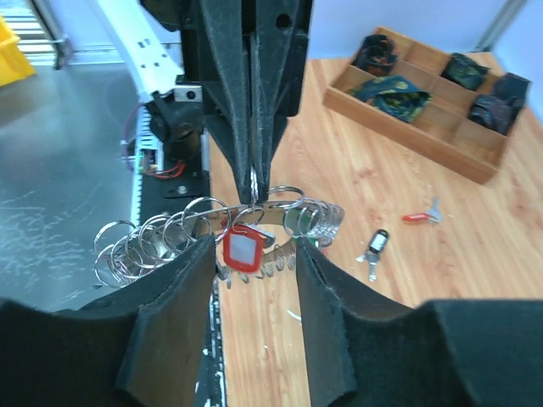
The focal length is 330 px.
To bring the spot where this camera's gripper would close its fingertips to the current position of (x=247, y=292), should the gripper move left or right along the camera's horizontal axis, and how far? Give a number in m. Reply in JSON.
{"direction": "left", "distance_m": 0.026}

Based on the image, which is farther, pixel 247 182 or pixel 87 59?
pixel 87 59

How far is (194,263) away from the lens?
4.24 inches

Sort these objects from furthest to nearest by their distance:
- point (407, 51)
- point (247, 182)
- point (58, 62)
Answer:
point (407, 51), point (58, 62), point (247, 182)

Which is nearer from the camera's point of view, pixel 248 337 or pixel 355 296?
pixel 355 296

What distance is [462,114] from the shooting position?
669 mm

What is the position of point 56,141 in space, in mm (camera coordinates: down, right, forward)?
(-110, -390, 600)

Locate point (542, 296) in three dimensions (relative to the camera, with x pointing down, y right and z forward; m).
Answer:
(0.150, 0.432, 0.516)

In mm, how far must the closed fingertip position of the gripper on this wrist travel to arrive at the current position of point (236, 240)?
14

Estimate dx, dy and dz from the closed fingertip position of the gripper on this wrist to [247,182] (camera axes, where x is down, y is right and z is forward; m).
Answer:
(-0.028, -0.003, -0.001)

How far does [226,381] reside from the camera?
1.409 feet

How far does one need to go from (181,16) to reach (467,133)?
2.110 ft

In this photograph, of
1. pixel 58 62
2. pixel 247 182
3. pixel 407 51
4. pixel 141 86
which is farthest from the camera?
pixel 407 51

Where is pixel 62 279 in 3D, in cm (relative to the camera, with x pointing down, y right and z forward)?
(11.4, -30.2, 47.8)

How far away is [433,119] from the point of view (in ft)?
2.174

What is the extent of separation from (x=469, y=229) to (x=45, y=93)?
84.4 centimetres

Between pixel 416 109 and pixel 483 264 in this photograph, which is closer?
pixel 483 264

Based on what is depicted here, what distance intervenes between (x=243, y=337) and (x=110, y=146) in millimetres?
413

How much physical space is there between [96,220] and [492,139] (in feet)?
2.389

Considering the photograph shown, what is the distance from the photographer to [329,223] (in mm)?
189

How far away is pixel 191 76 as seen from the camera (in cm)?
19.8

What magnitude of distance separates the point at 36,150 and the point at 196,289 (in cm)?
63.5

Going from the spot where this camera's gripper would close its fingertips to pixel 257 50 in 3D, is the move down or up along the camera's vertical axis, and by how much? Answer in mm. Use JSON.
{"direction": "up", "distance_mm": 87}

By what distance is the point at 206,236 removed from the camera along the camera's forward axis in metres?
0.140

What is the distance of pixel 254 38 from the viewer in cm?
15.2

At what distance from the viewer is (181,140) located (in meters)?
0.528

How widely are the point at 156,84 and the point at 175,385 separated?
44.6cm
